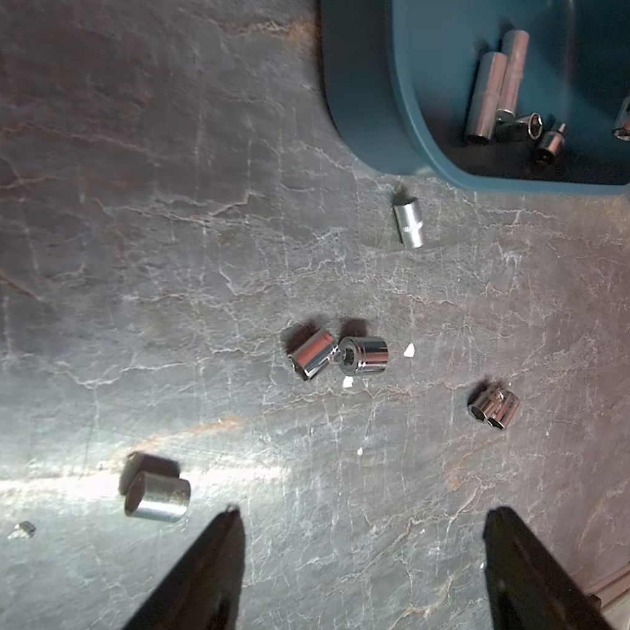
Moving straight along its axis, the tool tip reaches the level of the shiny socket at [493, 65] after 21.2 cm.
Centering the tool tip on the shiny socket at [493, 65] calls for a sideways translation of 7.6 cm to the right.
In the wrist view, the vertical jog that puts the tool tip in line with the shiny socket at [493, 65] is 9.2 cm up.
